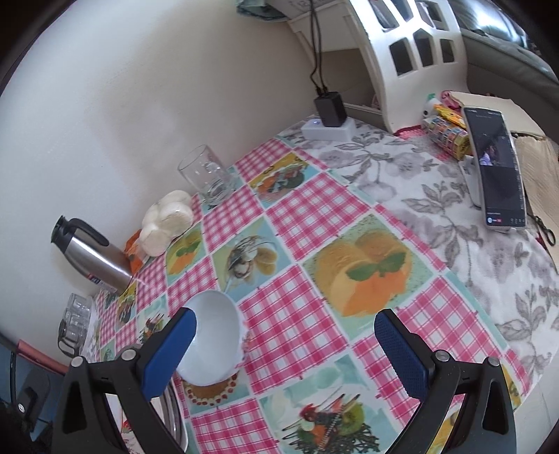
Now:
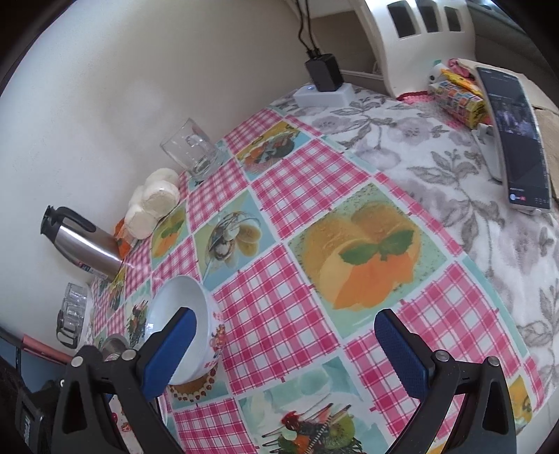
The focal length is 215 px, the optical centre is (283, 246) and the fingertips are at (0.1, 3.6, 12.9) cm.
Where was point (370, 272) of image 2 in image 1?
[371, 286]
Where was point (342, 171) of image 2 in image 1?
[347, 203]
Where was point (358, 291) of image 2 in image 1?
[362, 301]
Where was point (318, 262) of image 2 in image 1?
[328, 279]
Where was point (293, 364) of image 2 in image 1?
[310, 363]
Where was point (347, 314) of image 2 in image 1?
[354, 319]
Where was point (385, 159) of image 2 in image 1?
[383, 192]
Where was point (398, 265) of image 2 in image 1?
[394, 280]
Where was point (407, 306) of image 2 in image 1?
[402, 312]
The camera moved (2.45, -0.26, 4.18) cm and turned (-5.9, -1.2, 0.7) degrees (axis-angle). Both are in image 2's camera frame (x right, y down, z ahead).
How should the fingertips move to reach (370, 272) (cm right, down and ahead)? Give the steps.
In image 1: (371, 286)
Lens distortion: small
Without the rotation = (371, 286) rotated by (5.9, 1.2, -0.7) degrees = (375, 263)
Disparity in y = 263 − 272 = -9 px, too small to triangulate
Depth ≈ 17.2 cm
Right of the camera ≈ 7.4 cm
Down from the camera ≈ 2.2 cm
Offset = (right, down, depth) − fingertips = (7.4, 2.2, 17.2) − (0.1, 3.6, 12.9) = (7.3, -1.4, 4.3) cm
Between the fingers? no
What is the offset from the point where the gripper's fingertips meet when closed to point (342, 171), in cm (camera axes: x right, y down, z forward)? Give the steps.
In image 1: (347, 203)
Lens distortion: too large to triangulate
Depth ≈ 23.7 cm
Right of the camera ≈ 7.0 cm
Down from the camera ≈ -8.9 cm
Offset = (right, down, depth) − fingertips = (7.0, -8.9, 23.7) − (0.1, 3.6, 12.9) = (6.9, -12.5, 10.8) cm
Between the fingers? no
